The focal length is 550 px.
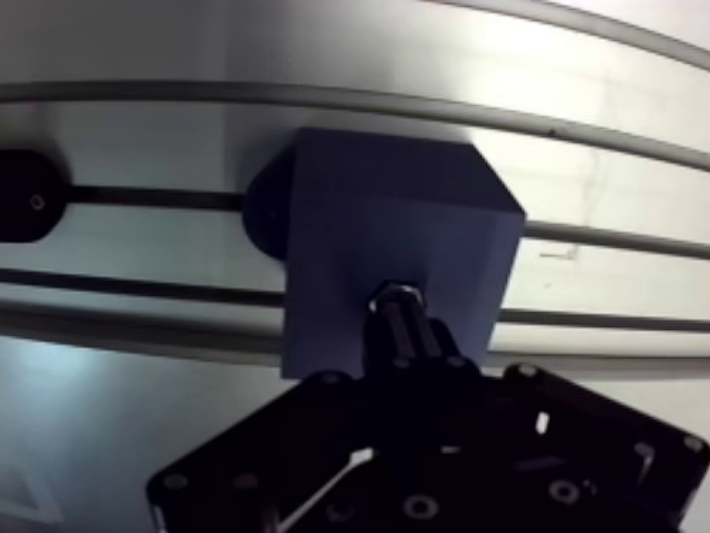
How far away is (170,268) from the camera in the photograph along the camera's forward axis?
0.819 feet

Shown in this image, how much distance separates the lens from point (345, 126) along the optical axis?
21.9cm

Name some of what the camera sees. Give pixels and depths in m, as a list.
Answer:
- blue block (396,213): 0.164 m
- bolt (396,295): 0.178 m

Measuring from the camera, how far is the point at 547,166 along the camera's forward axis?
23.2 cm

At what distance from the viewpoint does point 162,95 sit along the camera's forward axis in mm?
213

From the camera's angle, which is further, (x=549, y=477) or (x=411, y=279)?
(x=411, y=279)

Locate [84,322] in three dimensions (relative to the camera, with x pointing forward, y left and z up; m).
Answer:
(0.263, 0.144, -0.030)

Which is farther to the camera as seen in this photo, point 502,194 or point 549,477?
point 502,194

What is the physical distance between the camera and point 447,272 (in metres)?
0.18

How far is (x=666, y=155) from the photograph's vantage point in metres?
0.24

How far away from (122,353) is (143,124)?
0.12 metres

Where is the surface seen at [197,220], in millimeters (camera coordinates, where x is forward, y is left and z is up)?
(238, 71, 21)

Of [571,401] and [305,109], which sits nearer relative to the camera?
[571,401]

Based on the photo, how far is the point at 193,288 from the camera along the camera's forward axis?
0.26 meters

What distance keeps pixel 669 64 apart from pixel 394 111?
5.23 inches

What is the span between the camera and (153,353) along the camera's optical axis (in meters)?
0.26

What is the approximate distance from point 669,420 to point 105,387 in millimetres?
355

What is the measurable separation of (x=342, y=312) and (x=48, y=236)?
15.9 cm
